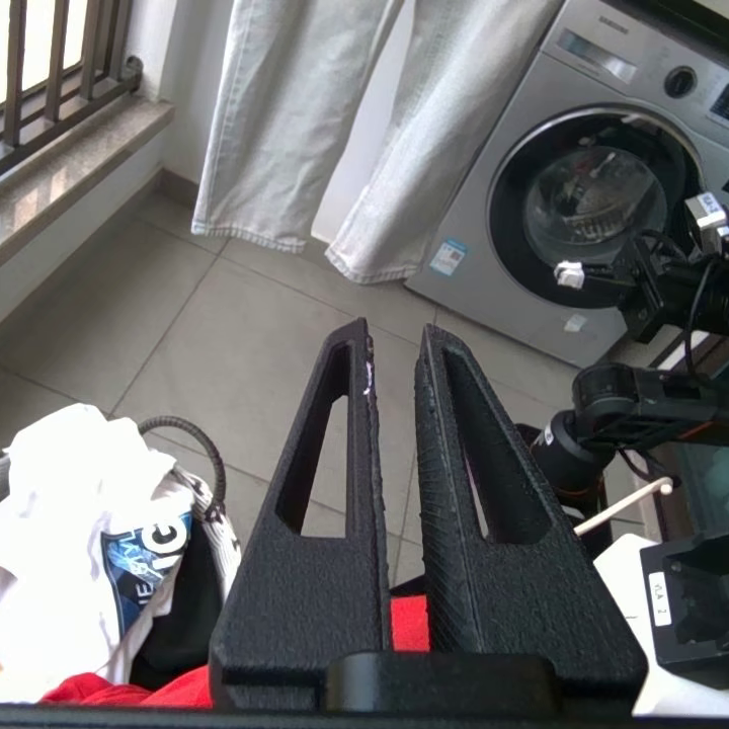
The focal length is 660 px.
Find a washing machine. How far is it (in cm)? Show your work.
Pixel: (642, 125)
Opposite edges: (527, 342), (698, 41)
Apparent size = √((698 − 527)² + (342 − 41)²) = 346 px
True size ≈ 77.5 cm
Depth = focal length × true size / apparent size = 660 × 77.5 / 346 = 147.8 cm
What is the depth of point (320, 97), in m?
0.90
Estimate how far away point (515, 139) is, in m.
1.48
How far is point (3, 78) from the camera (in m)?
1.07
